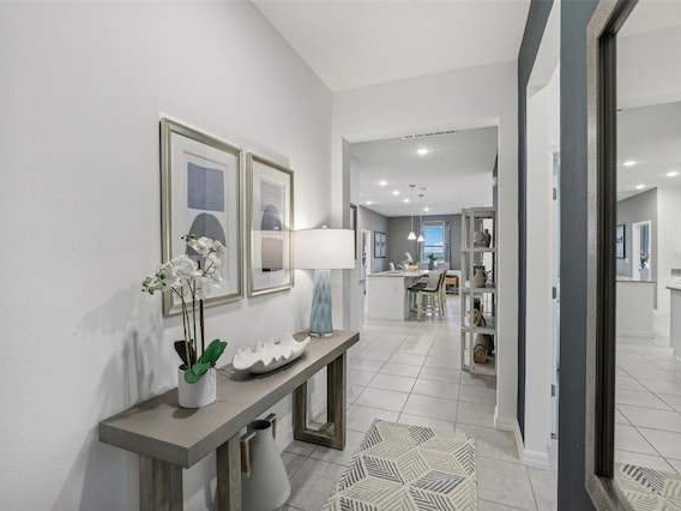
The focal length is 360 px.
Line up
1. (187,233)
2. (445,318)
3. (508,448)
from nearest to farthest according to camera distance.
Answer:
(187,233) < (508,448) < (445,318)

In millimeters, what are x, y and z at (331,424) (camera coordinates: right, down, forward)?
(-66, 1211, 2604)

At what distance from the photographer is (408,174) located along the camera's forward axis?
6.28 metres

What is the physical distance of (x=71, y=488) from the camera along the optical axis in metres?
1.14

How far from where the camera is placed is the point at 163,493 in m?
1.26

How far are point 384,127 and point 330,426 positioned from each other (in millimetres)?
2352

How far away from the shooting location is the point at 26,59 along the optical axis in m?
1.04

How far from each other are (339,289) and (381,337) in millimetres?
2698

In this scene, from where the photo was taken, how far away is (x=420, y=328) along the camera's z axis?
6.30 metres

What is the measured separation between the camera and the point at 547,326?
229cm

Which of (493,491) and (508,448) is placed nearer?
(493,491)

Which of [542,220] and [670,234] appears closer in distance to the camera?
[670,234]

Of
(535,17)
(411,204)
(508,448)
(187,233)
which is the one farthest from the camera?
(411,204)

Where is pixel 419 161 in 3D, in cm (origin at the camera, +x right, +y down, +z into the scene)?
(117, -140, 544)

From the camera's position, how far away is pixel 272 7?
2.11 metres

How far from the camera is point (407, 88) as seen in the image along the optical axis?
294 centimetres

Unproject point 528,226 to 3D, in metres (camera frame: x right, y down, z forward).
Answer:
(1.18, -0.18, 2.32)

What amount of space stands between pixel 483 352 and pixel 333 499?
8.65ft

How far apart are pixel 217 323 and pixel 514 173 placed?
225cm

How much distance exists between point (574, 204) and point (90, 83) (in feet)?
5.47

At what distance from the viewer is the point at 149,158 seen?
1.43 metres

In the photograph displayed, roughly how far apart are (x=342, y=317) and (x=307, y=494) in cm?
142

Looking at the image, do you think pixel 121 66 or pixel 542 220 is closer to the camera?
pixel 121 66
